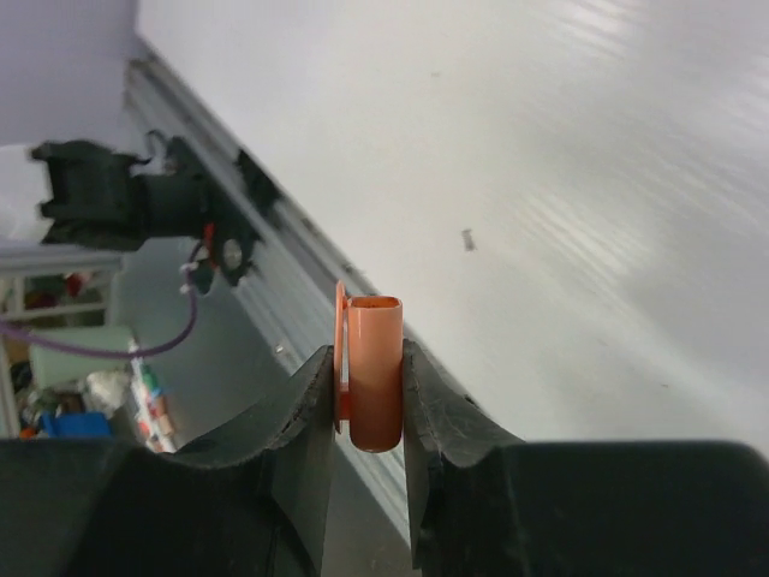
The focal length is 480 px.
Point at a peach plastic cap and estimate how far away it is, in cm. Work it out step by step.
Location: (376, 325)
Edge pixels: (366, 451), (369, 296)
Size in pixels = √((369 − 366)² + (451 − 296)²) = 155 px
True size ≈ 4.1 cm
Distance from the camera = focal length × true size ÷ size in pixels = 480 × 4.1 ÷ 155 = 12.7 cm
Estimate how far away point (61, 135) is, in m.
0.631
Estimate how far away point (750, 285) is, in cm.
16.5
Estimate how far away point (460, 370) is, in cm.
27.2
